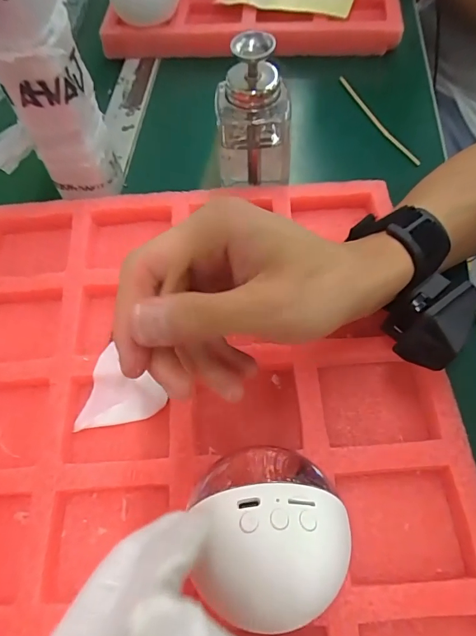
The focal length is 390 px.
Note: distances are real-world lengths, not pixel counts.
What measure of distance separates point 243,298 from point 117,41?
451 millimetres

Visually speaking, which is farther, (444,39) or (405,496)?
(444,39)

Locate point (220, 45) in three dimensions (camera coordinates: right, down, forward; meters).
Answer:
(-0.020, -0.310, 0.474)

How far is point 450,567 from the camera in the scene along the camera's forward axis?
0.665 feet

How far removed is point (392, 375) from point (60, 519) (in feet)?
0.724

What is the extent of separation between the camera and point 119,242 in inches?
12.91

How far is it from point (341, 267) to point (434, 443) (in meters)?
0.121

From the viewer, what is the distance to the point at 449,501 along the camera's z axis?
22.0 cm

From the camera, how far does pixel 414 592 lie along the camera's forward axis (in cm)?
18.8

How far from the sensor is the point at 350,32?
1.469ft

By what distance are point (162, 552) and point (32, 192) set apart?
0.555 m

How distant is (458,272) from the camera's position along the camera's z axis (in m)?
0.278

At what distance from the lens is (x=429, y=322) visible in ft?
0.693

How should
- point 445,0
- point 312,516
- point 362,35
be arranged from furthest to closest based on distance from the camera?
1. point 445,0
2. point 362,35
3. point 312,516

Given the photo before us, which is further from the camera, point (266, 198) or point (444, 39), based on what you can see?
point (444, 39)

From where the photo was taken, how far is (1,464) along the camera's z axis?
0.239 metres

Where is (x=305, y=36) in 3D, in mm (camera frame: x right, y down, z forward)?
(75, -308, 457)

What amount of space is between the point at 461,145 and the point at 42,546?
2.577 feet

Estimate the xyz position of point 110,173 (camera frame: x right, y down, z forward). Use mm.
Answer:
(-110, -123, 347)

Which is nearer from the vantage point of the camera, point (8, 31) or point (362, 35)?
point (8, 31)

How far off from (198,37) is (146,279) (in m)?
0.421

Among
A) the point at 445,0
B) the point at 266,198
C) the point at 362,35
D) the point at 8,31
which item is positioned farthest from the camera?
the point at 445,0

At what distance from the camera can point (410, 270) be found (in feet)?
0.697
